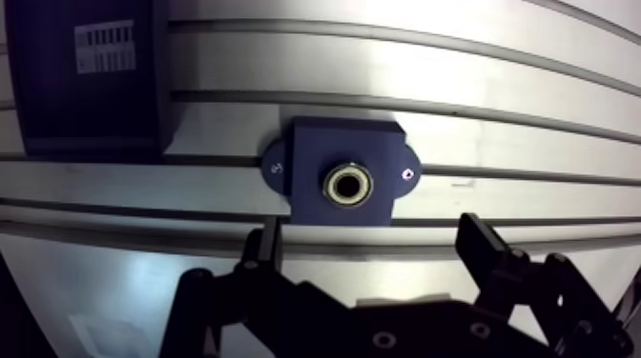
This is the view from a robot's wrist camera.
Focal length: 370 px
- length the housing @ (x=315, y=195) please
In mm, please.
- 118 mm.
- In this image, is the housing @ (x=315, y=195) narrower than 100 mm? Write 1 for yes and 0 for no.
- 1
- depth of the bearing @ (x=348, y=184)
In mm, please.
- Around 249 mm.
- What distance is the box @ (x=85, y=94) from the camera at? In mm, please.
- The box @ (x=85, y=94) sits about 231 mm away.
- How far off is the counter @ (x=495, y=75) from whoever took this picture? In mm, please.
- Roughly 241 mm.
